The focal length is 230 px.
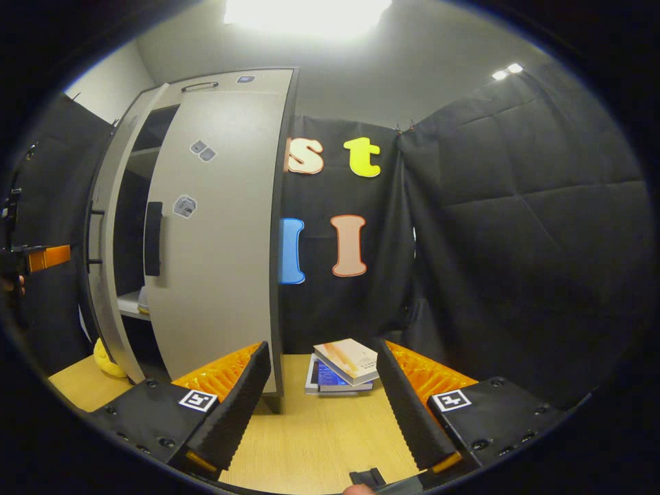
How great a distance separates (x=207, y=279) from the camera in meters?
0.346

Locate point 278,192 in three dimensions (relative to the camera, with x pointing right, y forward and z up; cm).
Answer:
(-9.8, 40.0, 12.0)

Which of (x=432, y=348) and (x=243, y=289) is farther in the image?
(x=432, y=348)

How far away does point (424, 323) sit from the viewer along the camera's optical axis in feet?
3.139

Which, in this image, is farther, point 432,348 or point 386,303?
point 386,303

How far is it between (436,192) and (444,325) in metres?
0.660

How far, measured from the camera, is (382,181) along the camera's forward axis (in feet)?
3.616

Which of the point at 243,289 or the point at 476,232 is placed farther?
the point at 476,232

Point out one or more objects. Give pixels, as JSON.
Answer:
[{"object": "wooden counter", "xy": [324, 447]}, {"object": "yellow toy", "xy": [107, 361]}]

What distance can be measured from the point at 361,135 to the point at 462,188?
684 mm

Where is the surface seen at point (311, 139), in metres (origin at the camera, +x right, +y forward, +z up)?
(-0.096, 1.024, 0.645)

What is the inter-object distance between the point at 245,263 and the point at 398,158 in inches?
43.61

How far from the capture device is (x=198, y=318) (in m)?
0.339

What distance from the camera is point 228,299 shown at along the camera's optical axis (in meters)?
0.363

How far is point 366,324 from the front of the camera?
1057 mm

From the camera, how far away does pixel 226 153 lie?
34.8cm

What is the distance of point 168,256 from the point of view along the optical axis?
312 mm

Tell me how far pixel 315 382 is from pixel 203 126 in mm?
832
